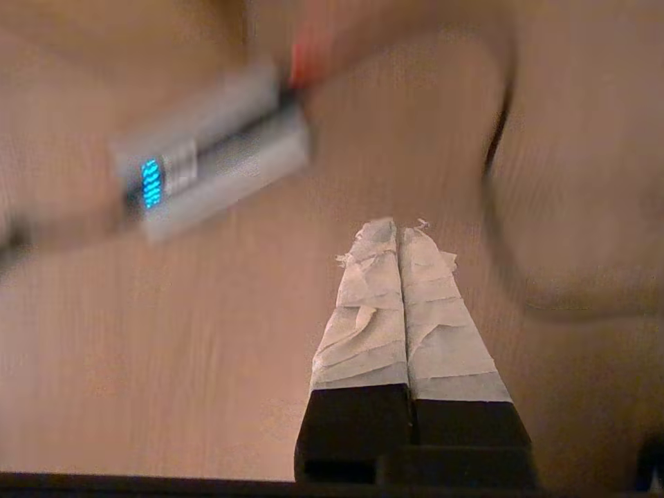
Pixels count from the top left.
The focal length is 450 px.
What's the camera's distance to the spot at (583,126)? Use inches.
20.2 in
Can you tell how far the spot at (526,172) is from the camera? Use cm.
52.2 cm
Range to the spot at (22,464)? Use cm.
62.3 cm
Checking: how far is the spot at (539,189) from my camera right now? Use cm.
52.3 cm
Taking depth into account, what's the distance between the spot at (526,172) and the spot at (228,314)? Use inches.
15.8 in
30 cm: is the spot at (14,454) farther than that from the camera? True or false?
true
